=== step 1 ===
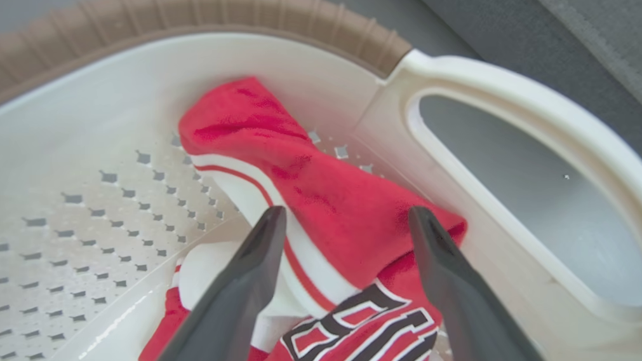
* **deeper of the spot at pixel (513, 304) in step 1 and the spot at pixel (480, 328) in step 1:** The spot at pixel (513, 304) in step 1.
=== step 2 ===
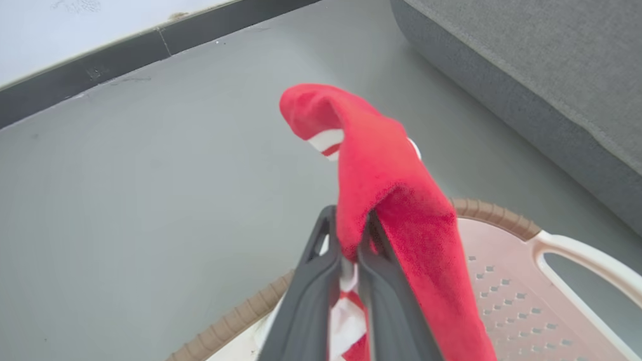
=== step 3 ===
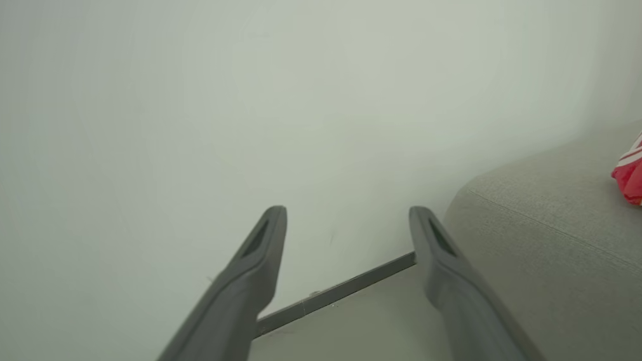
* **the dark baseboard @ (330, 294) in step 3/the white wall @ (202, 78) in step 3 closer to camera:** The white wall.
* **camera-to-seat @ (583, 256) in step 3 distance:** 374mm.
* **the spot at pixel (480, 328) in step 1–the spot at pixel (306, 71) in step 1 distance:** 85mm.
